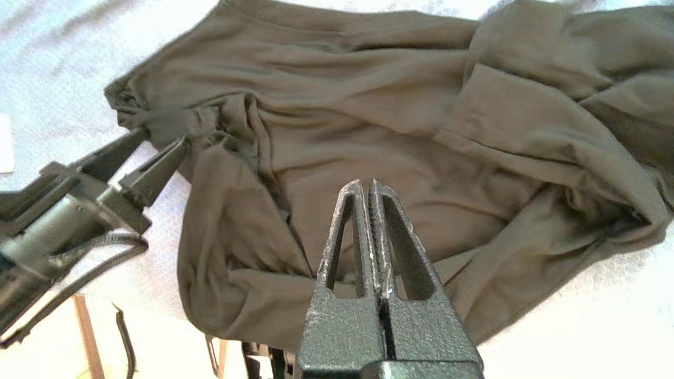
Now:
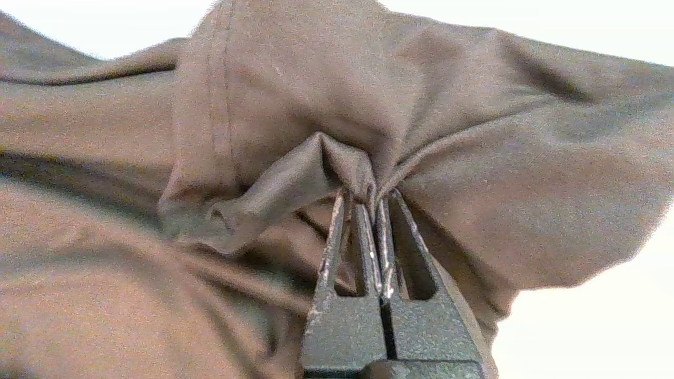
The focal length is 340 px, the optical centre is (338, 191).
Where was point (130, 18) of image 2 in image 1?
[137, 53]
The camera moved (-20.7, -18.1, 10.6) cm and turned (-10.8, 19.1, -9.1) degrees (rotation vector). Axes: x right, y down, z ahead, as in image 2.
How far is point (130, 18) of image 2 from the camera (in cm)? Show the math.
In image 1: (137, 53)
Lens distortion: small
With the camera's turn undone = (137, 53) rotated by (10.8, -19.1, 9.1) degrees = (-64, -155)
Parallax in x = -64 - 130 = -194 px
Pixels from centre = -64 - 338 = -402 px
Depth = (focal length · move right - pixels from centre · move ahead) / parallax = (340 · (-20.7) - (-402) · 10.6) / (-194) = (-7038 - (-4261.2)) / (-194) = -2776.8 / (-194) = 14.3 cm
